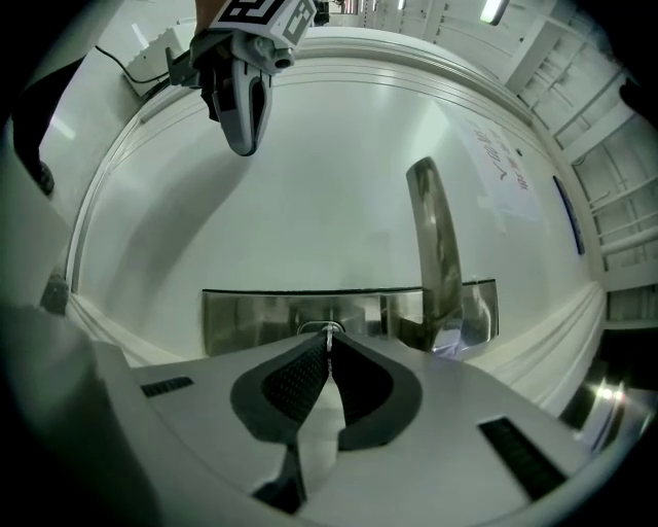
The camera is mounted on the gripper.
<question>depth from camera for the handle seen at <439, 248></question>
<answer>around 8 centimeters</answer>
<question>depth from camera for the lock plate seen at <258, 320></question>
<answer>around 13 centimeters</answer>
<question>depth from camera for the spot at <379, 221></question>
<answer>around 15 centimeters</answer>
